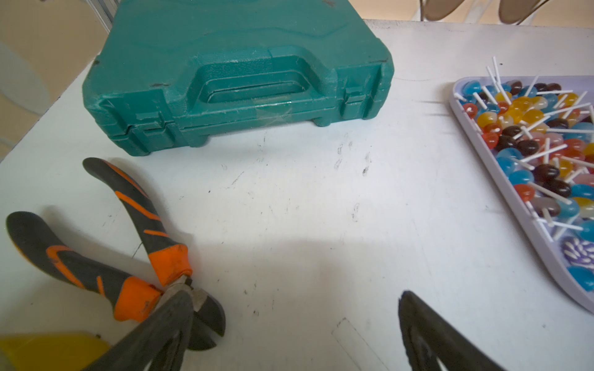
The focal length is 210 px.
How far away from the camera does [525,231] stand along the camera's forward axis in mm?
152

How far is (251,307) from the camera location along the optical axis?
0.423 ft

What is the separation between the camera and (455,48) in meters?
0.288

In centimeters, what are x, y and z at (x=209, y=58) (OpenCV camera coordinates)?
(-7.0, -9.6, 16.8)

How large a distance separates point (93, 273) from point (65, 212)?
0.075 metres

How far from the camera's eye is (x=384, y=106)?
22.4cm

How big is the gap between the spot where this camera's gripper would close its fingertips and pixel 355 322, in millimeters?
55

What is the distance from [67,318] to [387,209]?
0.718ft

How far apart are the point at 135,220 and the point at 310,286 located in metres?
0.123

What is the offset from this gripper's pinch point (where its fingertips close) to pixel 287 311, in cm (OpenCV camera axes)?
(-0.5, 2.3, 3.3)

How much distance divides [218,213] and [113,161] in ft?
0.362

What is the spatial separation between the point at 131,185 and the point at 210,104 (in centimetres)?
7.9

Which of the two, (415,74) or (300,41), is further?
(415,74)

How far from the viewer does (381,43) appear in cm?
18.4

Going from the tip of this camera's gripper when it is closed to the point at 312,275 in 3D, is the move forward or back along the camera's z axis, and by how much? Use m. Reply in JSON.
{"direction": "forward", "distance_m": 0.043}

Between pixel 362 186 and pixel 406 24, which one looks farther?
pixel 406 24

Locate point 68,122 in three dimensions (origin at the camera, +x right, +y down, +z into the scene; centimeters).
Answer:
(-22.5, -5.8, 20.4)

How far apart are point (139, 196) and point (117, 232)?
0.032 m

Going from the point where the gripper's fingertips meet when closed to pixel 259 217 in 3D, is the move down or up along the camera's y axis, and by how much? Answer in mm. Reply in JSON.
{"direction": "up", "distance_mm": 27}

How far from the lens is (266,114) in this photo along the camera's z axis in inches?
6.71

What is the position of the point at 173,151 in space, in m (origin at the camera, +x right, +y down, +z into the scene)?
(-0.110, -0.028, 0.187)

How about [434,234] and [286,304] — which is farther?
[434,234]

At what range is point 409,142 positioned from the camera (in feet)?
0.650

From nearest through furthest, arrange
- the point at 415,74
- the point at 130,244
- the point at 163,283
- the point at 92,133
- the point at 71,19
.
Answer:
the point at 163,283, the point at 130,244, the point at 92,133, the point at 415,74, the point at 71,19

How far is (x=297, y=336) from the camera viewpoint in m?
0.122

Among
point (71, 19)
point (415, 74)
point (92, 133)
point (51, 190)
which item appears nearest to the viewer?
point (51, 190)

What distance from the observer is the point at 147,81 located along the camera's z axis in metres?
0.148
